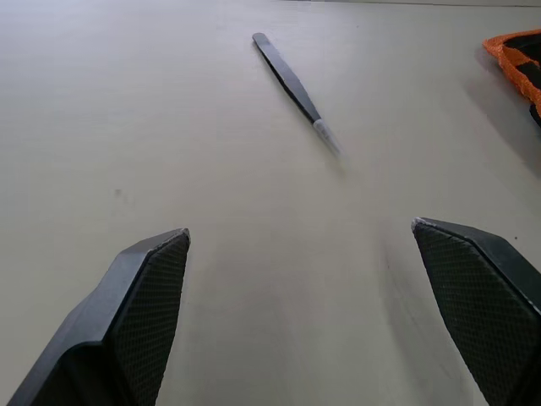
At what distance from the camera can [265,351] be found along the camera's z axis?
9.8 centimetres

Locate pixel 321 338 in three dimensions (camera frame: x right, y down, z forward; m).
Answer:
(0.016, 0.042, 0.102)

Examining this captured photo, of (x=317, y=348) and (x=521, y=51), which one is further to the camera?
(x=521, y=51)

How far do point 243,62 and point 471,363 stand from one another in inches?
7.03

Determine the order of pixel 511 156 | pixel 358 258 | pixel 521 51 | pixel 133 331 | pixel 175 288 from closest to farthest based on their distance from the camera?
pixel 133 331
pixel 175 288
pixel 358 258
pixel 511 156
pixel 521 51

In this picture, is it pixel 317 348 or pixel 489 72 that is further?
pixel 489 72

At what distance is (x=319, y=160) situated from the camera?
0.487 ft

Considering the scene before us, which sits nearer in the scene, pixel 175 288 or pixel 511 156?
pixel 175 288

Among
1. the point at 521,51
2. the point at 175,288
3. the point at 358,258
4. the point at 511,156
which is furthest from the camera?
the point at 521,51

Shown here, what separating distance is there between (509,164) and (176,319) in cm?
15.9

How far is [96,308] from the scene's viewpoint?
0.06 m

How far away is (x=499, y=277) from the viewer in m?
0.06

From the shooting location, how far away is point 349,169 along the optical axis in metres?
0.14

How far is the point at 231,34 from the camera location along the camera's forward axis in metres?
0.21

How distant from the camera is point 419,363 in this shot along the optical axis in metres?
0.10

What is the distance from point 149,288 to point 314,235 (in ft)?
0.22

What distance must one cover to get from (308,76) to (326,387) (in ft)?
0.50

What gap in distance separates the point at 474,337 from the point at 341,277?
0.154 feet

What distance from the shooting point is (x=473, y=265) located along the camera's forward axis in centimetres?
7.1

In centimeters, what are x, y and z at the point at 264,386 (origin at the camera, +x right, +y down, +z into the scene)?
(-0.2, 5.2, 9.2)

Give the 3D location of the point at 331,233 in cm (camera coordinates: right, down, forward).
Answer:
(2.3, 1.2, 12.4)

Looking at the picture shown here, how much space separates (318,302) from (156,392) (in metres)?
0.06

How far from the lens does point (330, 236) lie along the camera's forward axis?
0.12 meters
